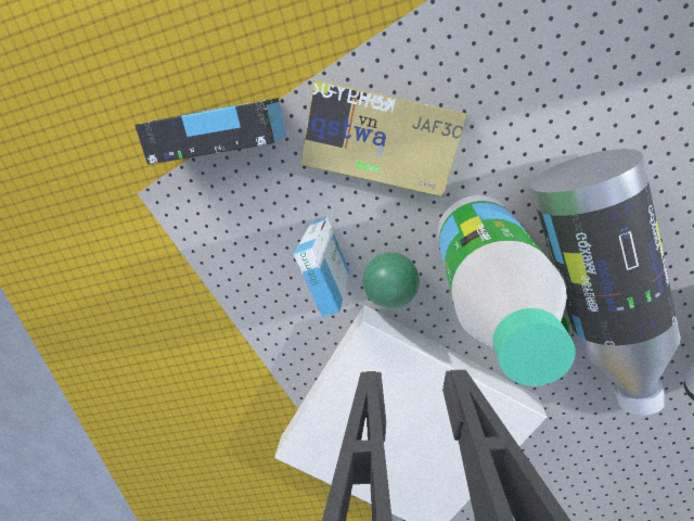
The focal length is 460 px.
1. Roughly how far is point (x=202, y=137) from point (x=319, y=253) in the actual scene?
approximately 10.1 centimetres
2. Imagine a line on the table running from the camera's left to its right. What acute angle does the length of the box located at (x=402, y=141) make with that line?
approximately 12 degrees
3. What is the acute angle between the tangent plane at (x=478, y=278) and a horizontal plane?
approximately 66 degrees
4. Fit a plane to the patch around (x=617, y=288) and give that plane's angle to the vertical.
approximately 78 degrees
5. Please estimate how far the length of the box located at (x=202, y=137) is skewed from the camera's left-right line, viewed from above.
approximately 10 degrees
